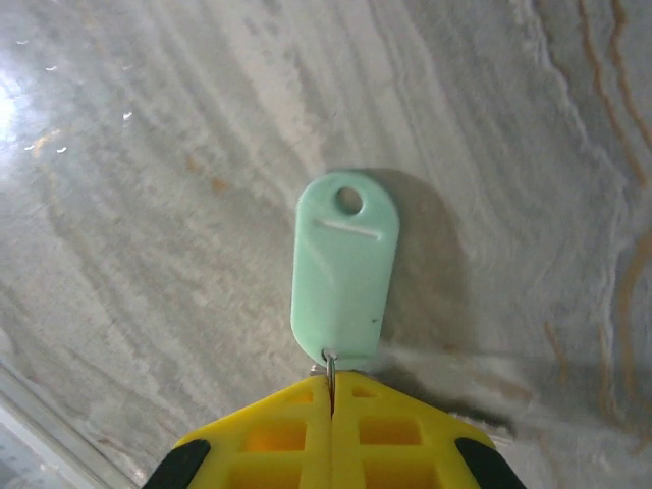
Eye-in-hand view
<question>Give me the depth of the key @ (346, 269). Give it in cm. Answer in JSON.</question>
<answer>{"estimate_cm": 8.7}</answer>
<question>Which one is closer up, the spot at pixel (535, 396) or the spot at pixel (148, 319)? Answer in JSON.</question>
<answer>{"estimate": "spot at pixel (535, 396)"}</answer>
<question>What's the range from the camera to the spot at pixel (483, 274)? Give it in cm. Answer in JSON.</question>
<answer>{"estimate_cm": 8.1}</answer>
<question>camera to the spot at pixel (224, 30) distance pls
Give it in cm. Answer in JSON.</question>
<answer>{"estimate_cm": 7.4}</answer>
<question>Please report the distance between the lens and the spot at pixel (51, 138). Give it in cm. Answer in JSON.</question>
<answer>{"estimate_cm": 10.3}</answer>
<question>what depth is the spot at pixel (332, 220) at
Give it in cm. Answer in JSON.</question>
<answer>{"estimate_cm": 8.3}</answer>
<question>How far off is the spot at pixel (536, 453) from whoever took this picture? Give it in cm. Answer in JSON.</question>
<answer>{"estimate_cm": 10.0}</answer>
